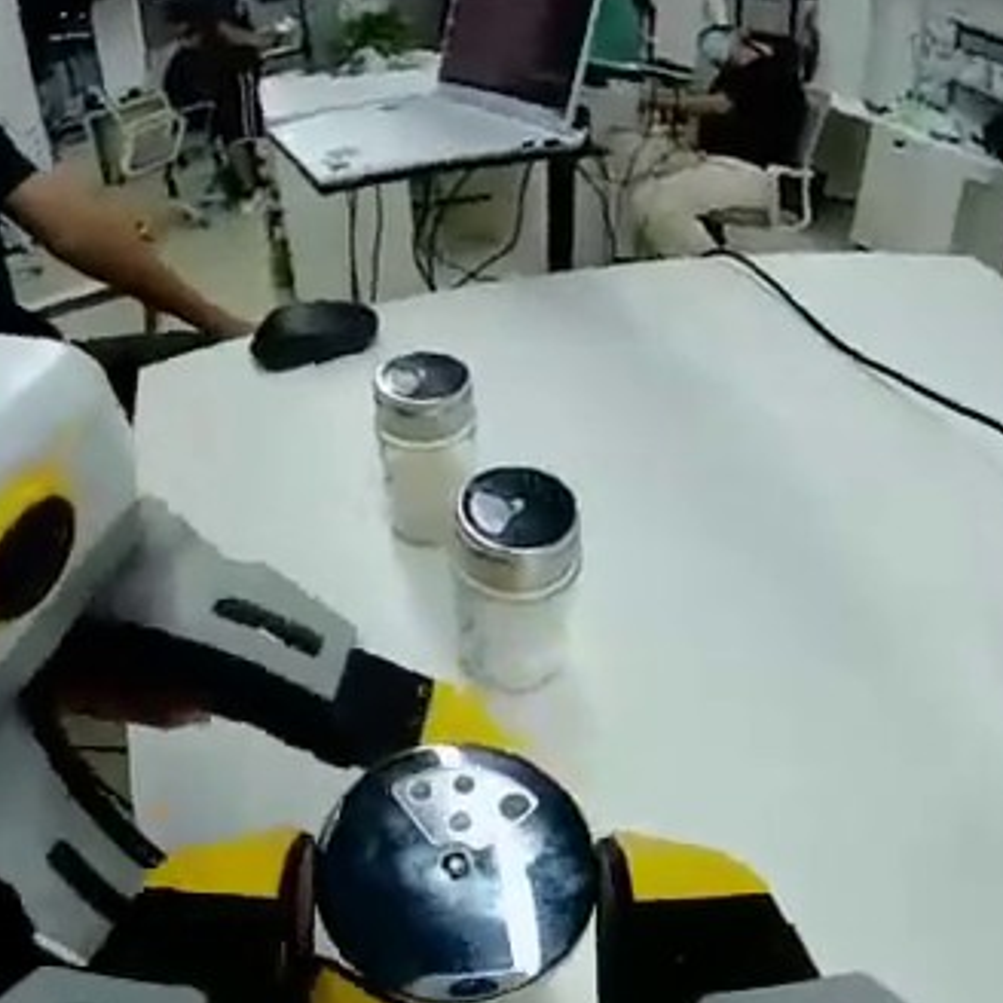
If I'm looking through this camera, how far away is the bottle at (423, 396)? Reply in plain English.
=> It's roughly 270 millimeters from the lens.
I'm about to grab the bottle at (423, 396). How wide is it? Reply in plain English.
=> Around 41 millimeters across.
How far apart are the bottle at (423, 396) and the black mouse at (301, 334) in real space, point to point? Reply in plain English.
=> approx 230 millimeters
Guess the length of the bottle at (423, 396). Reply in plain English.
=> Best guess, 94 millimeters.
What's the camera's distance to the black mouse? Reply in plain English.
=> I'd estimate 454 millimeters.
